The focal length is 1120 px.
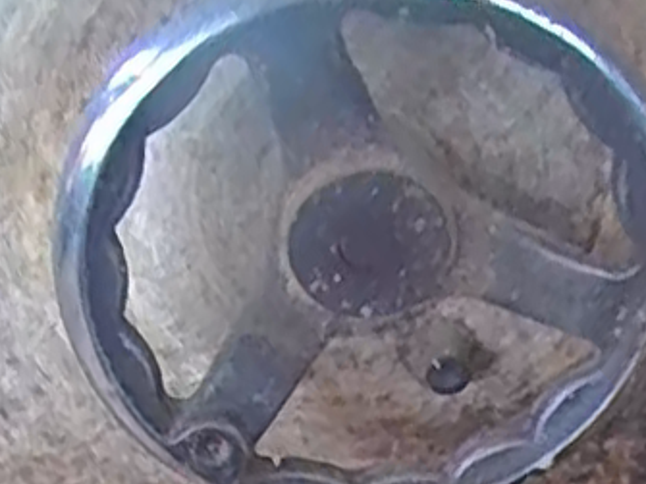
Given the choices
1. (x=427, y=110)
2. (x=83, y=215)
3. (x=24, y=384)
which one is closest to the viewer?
(x=83, y=215)

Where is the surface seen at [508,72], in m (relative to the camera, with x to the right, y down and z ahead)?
(0.051, -0.047, 0.311)

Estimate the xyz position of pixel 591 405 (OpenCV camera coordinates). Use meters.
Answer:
(0.072, 0.044, 0.304)

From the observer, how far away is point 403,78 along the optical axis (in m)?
0.311

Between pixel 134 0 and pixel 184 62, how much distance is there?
0.050 metres

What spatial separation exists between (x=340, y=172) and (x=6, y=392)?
0.464 ft

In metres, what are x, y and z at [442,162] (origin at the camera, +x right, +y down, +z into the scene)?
(0.035, -0.023, 0.329)

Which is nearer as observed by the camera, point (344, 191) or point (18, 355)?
point (344, 191)

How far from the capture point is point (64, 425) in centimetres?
36.2

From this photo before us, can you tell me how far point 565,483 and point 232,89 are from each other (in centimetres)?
18.1

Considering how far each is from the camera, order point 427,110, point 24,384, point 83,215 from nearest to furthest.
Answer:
point 83,215, point 427,110, point 24,384

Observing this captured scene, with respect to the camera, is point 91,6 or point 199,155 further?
point 199,155

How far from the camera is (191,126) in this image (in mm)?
307

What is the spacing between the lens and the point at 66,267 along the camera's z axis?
0.273 metres

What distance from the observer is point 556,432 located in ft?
1.008

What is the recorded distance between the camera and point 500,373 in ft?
1.181

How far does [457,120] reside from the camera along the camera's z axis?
0.321 meters

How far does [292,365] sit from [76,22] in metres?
0.109

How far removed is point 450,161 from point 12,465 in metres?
0.176

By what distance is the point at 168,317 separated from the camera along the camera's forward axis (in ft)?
1.134

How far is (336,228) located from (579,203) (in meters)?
0.083

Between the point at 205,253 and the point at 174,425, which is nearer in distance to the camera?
the point at 174,425

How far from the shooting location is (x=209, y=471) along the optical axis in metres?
0.303
